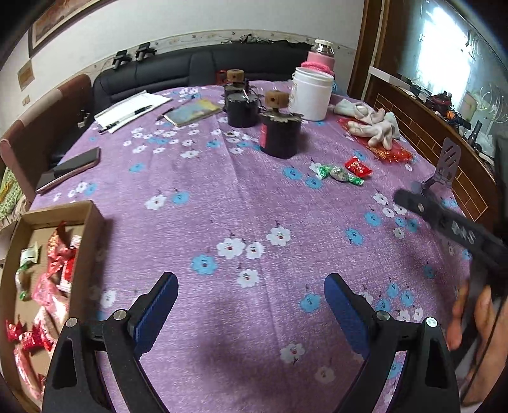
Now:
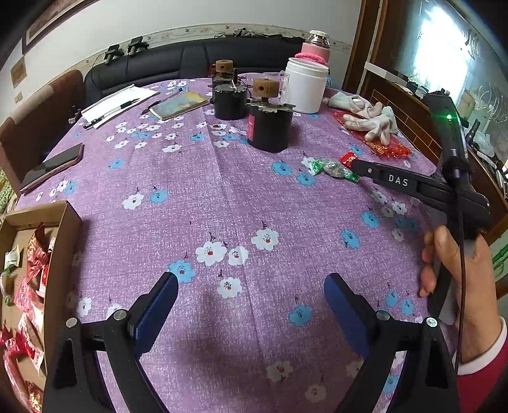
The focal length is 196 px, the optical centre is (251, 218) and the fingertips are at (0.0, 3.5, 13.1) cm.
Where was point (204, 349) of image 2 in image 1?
[225, 334]
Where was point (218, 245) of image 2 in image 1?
[237, 241]
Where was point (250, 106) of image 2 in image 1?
[263, 116]
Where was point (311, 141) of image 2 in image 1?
[318, 147]
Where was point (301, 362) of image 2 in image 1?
[312, 345]
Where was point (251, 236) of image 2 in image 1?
[266, 233]
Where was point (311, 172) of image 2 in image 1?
[318, 176]
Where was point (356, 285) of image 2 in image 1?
[359, 277]
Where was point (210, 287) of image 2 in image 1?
[231, 277]
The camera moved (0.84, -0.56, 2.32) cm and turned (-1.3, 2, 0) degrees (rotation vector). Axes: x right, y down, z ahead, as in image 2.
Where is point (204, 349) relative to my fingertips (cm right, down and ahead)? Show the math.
In image 1: (225, 334)
Lens distortion: too large to triangulate
Depth ~ 11.9 cm
Right of the camera ~ -3.5 cm
Down from the camera ~ 9.8 cm
Offset = (right, down, depth) - fingertips = (-3.5, 9.8, 11.9) - (0.0, 3.5, 13.1) = (-3.5, 6.3, -1.2) cm
If I closed now, would that point be between the fingertips? no
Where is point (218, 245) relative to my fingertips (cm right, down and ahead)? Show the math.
In image 1: (237, 241)
Lens distortion: small
With the camera's turn undone = (237, 241) rotated by (1.3, -2, 0) degrees = (230, 237)
Parallax in x = 230 - 218 = 12 px
Pixels from centre = 230 - 251 = -21 px
Depth = (focal length * move right - pixels from centre * move ahead) / parallax = (196 * 0.84 - (-21) * 2.32) / 12 = (164.64 - (-48.72)) / 12 = 213.36 / 12 = 17.8 cm
Right of the camera = (x - centre x) * depth / focal length = (218 - 251) * 17.8 / 196 = -3.0 cm
Down from the camera = (y - centre y) * depth / focal length = (245 - 218) * 17.8 / 196 = 2.5 cm
Offset = (right, down, depth) - fingertips = (-3.0, 2.5, 17.8) - (0.0, 3.5, 13.1) = (-3.0, -1.0, 4.7) cm
If I closed now, would that point be between the fingertips? no
